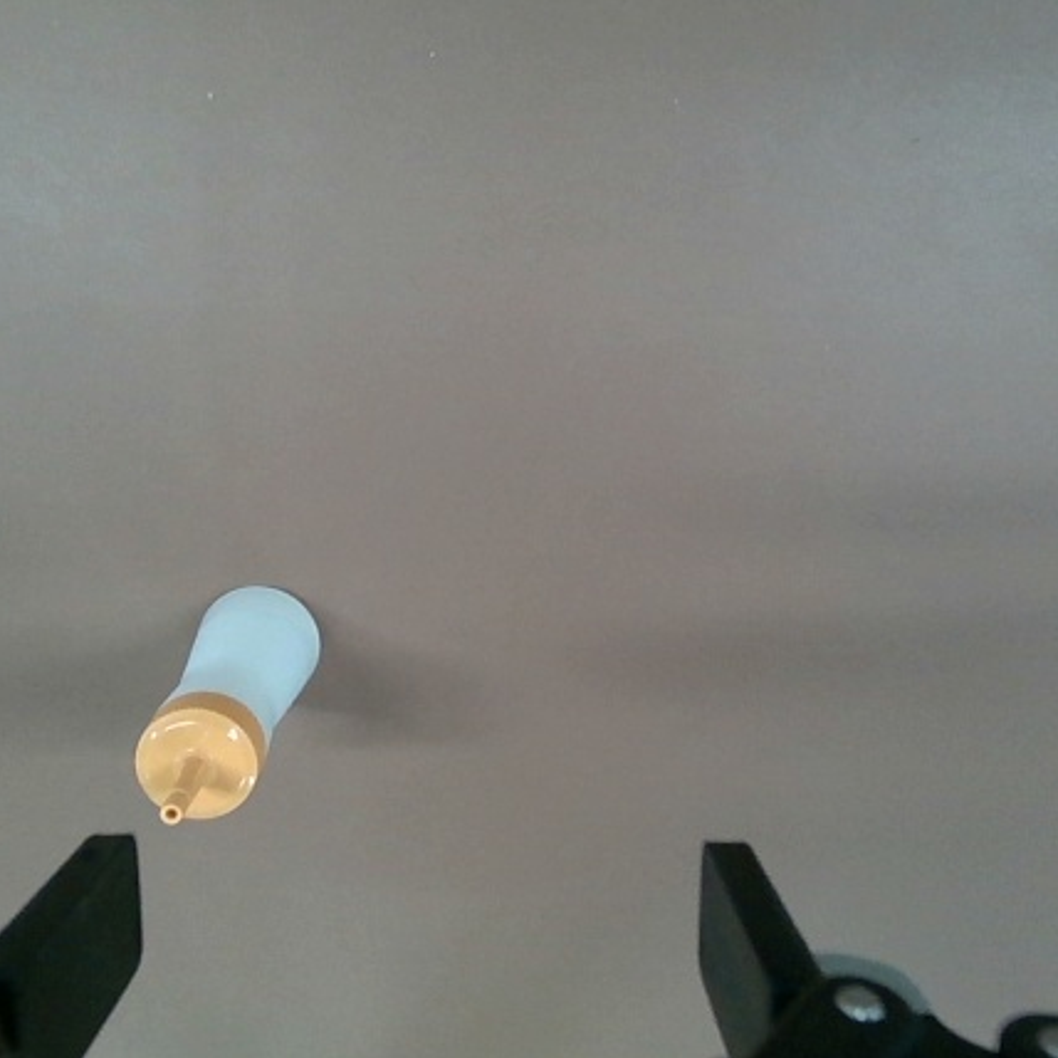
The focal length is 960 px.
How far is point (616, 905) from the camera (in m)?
0.61
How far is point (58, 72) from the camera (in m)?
0.49
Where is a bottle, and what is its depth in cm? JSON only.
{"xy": [231, 703], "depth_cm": 42.2}
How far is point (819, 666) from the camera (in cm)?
57.6
